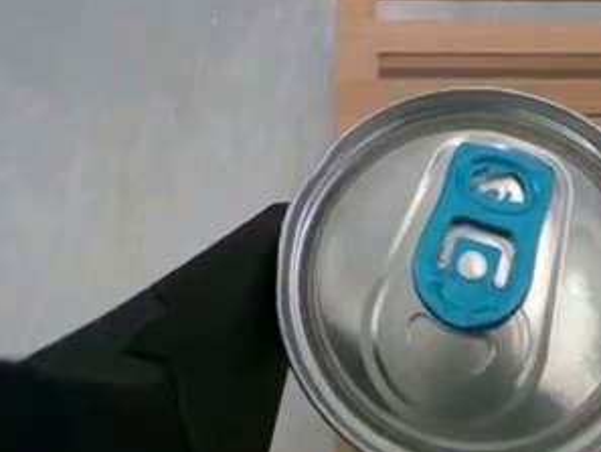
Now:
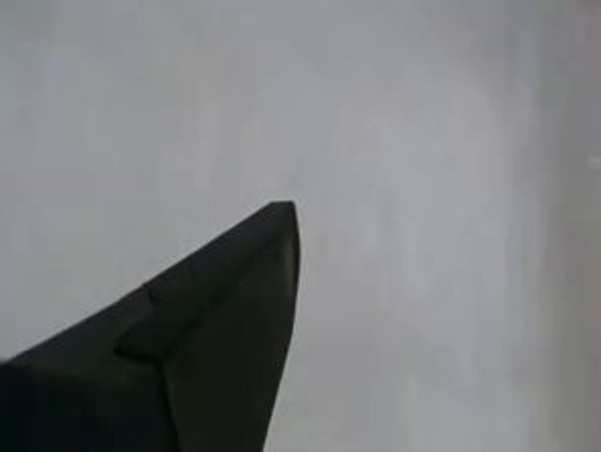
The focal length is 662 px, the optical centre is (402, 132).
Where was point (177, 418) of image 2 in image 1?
on the gripper
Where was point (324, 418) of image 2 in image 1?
out of view
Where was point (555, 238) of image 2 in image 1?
hidden
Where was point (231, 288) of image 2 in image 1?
on the gripper
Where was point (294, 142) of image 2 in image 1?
out of view
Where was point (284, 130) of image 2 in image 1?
out of view
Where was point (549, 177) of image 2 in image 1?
hidden
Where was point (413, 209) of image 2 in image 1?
hidden
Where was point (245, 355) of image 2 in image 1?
on the gripper
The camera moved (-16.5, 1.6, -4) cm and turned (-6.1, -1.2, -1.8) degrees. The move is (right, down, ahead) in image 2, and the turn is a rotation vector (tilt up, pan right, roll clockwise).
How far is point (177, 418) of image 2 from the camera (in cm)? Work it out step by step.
Same point in image 1: it moves with the camera, so can't triangulate
Estimated depth ~ 6.1 cm
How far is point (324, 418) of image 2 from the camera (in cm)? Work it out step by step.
Same point in image 1: out of view, so can't triangulate
Estimated depth ~ 39.3 cm
